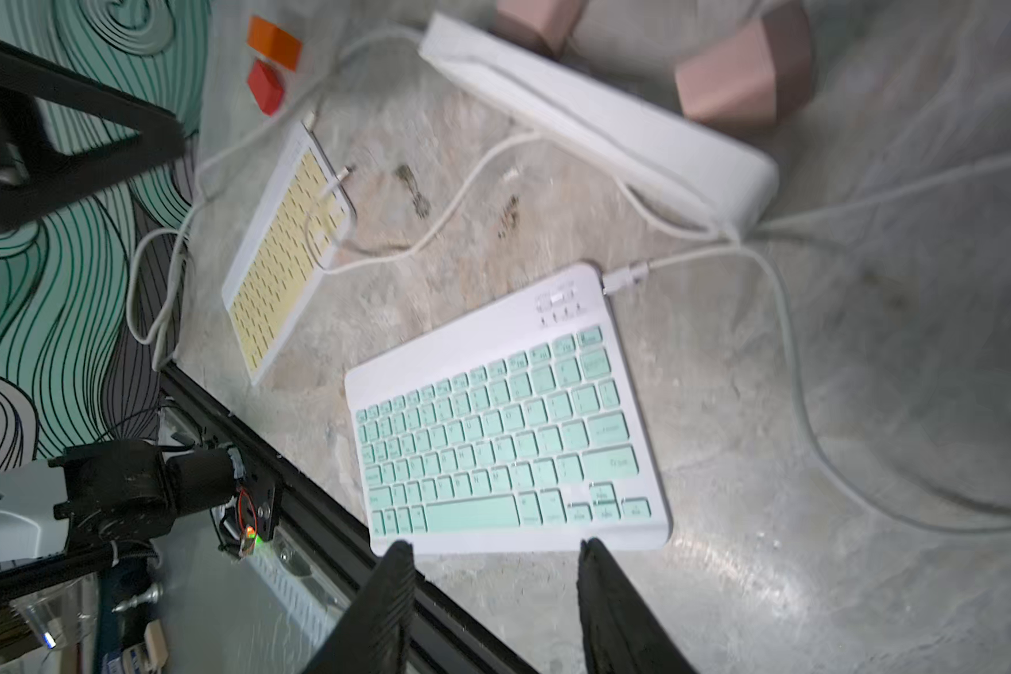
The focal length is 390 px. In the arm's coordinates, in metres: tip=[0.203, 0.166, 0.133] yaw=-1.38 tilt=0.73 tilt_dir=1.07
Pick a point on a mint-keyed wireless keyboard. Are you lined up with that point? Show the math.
Mint-keyed wireless keyboard: pixel (507, 460)
Where the gripper would land if lowered straight down: (638, 436)
Gap right in the picture ≈ -0.081 m
Gap up in the picture ≈ -0.026 m
Picture right, in the arm's axes = (cos(yaw), sin(yaw)) = (cos(-1.38), sin(-1.38)) = (0.190, -0.982)
Picture up, in the arm's axes = (-sin(yaw), cos(yaw)) = (0.982, 0.190)
Move = gap right × picture right + gap up × picture up = -0.081 × (0.190, -0.982) + (-0.026) × (0.982, 0.190) = (-0.041, 0.075) m
Goal = tip + move = (0.203, 0.166) + (-0.041, 0.075) = (0.162, 0.241) m
Length of the move = √((-0.041)² + 0.075²) = 0.085 m
Lined up (within 0.02 m)? 0.085 ≥ 0.02, so no
